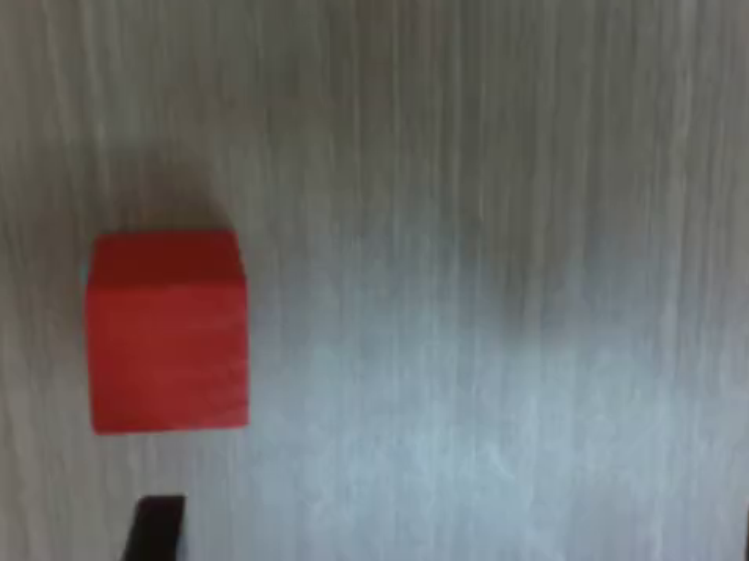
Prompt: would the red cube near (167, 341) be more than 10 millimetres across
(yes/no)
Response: Yes

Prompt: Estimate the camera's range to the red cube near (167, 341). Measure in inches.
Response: Roughly 5.8 inches from the viewpoint.

